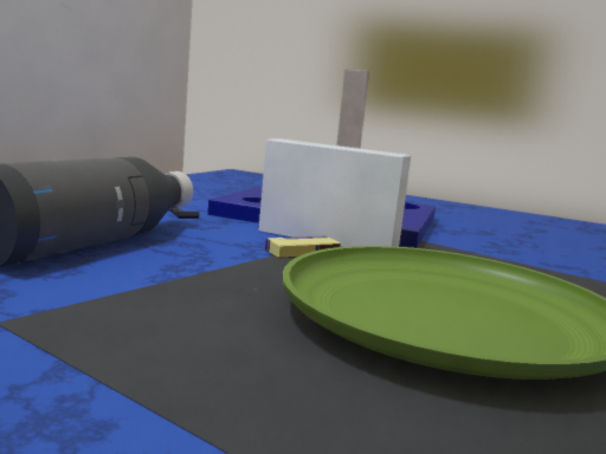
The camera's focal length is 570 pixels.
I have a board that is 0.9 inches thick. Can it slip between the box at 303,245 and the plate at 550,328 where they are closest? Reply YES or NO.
YES

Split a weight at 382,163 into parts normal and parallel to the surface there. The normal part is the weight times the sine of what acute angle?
about 0°

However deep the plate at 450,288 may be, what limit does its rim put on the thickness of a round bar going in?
about 6.9 inches

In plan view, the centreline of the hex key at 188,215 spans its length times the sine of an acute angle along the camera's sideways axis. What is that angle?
about 29°

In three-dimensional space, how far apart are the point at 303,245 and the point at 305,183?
about 2.6 inches

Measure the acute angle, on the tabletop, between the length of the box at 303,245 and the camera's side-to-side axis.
about 31°

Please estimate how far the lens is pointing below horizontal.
about 12°

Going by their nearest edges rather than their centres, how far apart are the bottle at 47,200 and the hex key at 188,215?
about 0.8 inches

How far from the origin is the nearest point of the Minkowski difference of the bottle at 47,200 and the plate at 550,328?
about 4.9 inches

